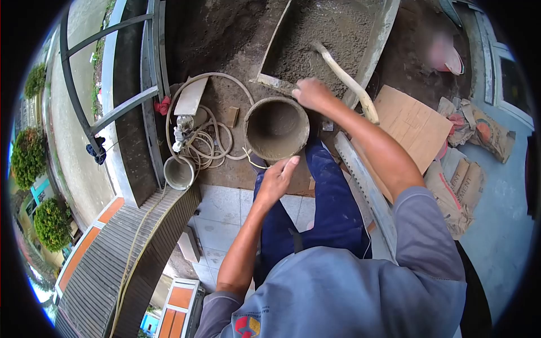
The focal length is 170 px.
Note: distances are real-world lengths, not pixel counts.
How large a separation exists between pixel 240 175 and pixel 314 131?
0.62m

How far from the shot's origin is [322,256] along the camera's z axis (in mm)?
300

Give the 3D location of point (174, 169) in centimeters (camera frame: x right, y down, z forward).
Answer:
(-78.1, -4.5, 118.9)

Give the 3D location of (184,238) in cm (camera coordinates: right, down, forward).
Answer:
(-98.5, 67.8, 159.8)

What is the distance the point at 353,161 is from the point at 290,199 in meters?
0.64

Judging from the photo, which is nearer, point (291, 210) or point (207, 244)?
point (291, 210)

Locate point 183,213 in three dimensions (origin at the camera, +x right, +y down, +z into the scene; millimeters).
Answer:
(-679, 280, 1127)

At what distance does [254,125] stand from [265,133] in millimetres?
196

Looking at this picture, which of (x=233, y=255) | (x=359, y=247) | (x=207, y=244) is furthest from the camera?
(x=207, y=244)

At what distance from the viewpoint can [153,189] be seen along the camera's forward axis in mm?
1050

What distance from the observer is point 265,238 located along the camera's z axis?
570 mm

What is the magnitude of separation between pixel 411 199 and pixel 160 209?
4.057 feet

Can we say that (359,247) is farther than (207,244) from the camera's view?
No

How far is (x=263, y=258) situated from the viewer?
1.668ft

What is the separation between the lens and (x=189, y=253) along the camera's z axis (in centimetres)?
169.6

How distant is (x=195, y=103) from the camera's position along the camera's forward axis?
836 mm

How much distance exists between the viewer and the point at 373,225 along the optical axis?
82.1 cm

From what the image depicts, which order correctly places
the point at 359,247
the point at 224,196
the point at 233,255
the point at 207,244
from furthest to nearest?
1. the point at 207,244
2. the point at 224,196
3. the point at 359,247
4. the point at 233,255

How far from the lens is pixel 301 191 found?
132.7 cm

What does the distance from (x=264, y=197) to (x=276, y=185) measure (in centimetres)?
3.9

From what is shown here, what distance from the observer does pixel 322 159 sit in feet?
2.58

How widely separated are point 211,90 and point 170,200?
2.564 ft
